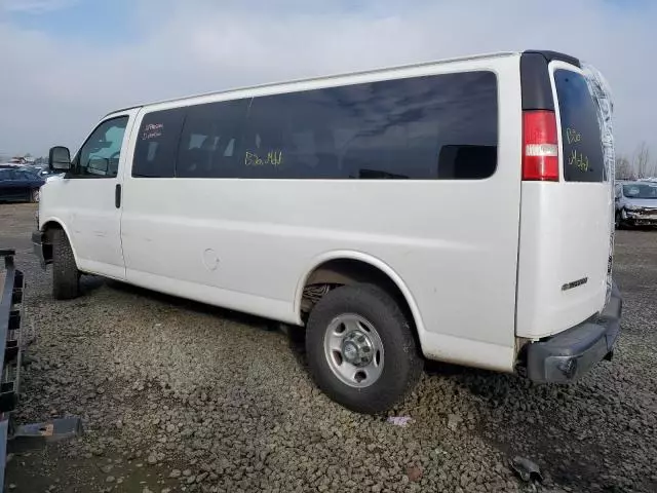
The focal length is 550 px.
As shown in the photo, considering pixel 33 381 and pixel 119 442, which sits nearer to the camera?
pixel 119 442

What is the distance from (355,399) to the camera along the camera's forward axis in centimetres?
360

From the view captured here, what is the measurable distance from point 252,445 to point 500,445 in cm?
149

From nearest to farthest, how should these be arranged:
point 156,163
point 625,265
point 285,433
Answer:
1. point 285,433
2. point 156,163
3. point 625,265

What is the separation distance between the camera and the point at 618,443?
332 cm

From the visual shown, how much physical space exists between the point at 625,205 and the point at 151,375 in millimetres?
16995

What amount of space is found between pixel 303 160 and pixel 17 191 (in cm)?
2421

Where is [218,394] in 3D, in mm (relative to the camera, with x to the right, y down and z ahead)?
(-786, 1057, 3893)

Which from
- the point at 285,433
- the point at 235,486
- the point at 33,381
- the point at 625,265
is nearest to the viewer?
the point at 235,486

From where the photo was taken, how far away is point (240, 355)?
4625 millimetres

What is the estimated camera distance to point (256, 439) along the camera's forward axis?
10.9ft

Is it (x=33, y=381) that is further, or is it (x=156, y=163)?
(x=156, y=163)

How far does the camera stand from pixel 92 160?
5.86 meters

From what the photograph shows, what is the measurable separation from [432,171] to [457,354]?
1099 mm

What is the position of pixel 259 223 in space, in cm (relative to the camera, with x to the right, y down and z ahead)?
(-52, -17, 411)

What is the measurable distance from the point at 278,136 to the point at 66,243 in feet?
11.6

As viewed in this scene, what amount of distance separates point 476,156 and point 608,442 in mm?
1928

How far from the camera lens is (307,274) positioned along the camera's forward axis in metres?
3.88

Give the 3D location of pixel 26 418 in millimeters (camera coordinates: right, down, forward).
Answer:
(-1932, 1099, 3490)

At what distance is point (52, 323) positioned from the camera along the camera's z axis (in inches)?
214

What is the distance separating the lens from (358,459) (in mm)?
3121

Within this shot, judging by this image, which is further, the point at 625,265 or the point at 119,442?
the point at 625,265

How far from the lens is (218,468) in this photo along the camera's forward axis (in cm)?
301
